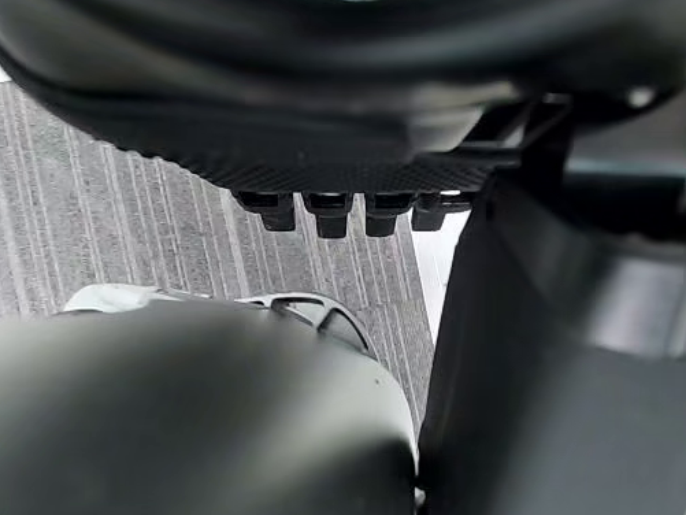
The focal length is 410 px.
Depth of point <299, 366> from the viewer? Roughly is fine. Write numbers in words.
Four inches.
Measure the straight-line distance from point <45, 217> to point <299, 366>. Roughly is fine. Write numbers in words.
Twenty-five inches.
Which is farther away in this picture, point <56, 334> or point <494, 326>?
Point <56, 334>.
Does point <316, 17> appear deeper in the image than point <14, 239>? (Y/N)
N.
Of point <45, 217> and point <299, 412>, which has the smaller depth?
Point <299, 412>.
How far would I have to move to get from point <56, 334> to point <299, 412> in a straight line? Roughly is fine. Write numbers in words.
Two inches.
